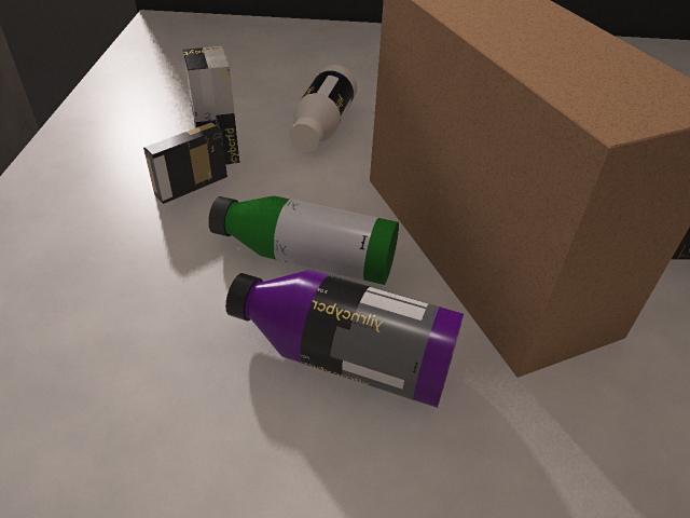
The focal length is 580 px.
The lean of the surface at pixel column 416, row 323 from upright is 81 degrees.
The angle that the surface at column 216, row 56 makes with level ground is 0 degrees.
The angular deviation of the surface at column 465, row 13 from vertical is 90 degrees.
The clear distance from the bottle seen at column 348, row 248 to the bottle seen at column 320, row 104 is 109 millimetres.
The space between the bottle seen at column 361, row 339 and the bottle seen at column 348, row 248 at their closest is 29 millimetres.
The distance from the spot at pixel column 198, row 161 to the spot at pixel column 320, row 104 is 133 millimetres.
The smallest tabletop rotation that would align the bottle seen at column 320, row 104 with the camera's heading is 13 degrees.
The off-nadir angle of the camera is 47 degrees.
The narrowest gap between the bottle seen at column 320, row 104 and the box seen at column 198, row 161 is 68 millimetres.
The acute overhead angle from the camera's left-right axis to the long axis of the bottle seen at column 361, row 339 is 20 degrees.
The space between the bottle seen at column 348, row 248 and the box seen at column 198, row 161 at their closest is 61 millimetres.
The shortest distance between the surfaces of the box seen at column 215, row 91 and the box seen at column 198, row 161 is 6 millimetres.
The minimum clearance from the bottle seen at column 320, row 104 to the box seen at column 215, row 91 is 50 millimetres.
